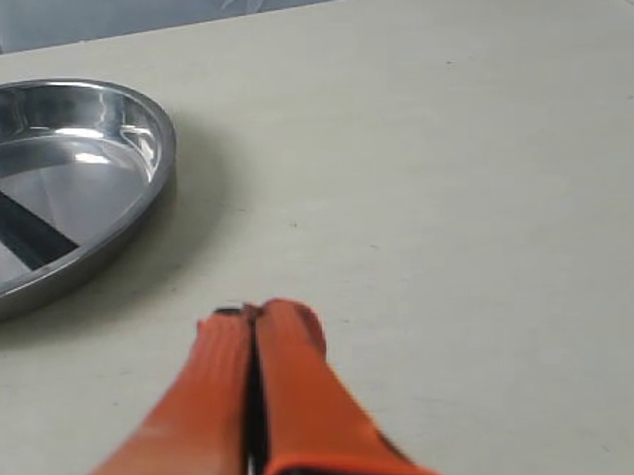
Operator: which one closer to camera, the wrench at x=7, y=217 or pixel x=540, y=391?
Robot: Pixel x=540, y=391
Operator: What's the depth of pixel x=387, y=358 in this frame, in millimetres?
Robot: 342 millimeters
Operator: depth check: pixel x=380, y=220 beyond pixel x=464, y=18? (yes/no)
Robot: No
